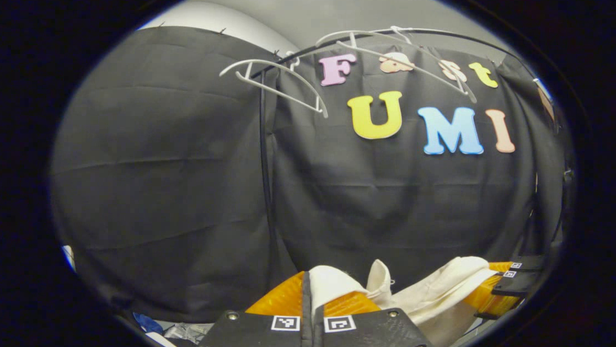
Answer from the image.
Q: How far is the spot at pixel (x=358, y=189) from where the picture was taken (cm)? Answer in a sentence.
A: Along the camera's viewing axis, the spot at pixel (x=358, y=189) is 83.2 cm out.
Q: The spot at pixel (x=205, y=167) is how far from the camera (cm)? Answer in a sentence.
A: Looking through the camera, the spot at pixel (x=205, y=167) is about 73.5 cm away.
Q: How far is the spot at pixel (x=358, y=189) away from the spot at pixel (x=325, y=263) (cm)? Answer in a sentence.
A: The spot at pixel (x=325, y=263) lies at a distance from the spot at pixel (x=358, y=189) of about 53.1 cm.
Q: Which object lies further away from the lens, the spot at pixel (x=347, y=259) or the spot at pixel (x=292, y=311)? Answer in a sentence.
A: Of the two, the spot at pixel (x=347, y=259) and the spot at pixel (x=292, y=311), the farther is the spot at pixel (x=347, y=259).
